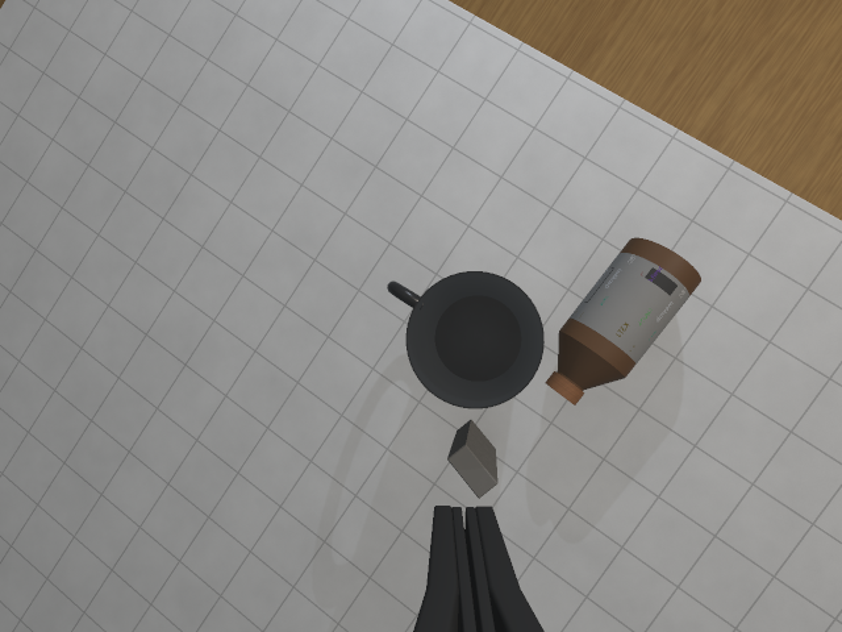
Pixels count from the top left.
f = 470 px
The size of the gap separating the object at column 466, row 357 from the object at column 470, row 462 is 28 mm.
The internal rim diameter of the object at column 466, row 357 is 92 mm.
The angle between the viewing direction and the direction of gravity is 9 degrees.
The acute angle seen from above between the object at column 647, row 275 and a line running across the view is 53 degrees.
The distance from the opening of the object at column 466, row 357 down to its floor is 113 mm.
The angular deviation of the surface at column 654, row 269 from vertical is 76 degrees.
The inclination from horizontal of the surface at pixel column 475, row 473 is 1 degree.
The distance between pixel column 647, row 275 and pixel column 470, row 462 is 194 mm.
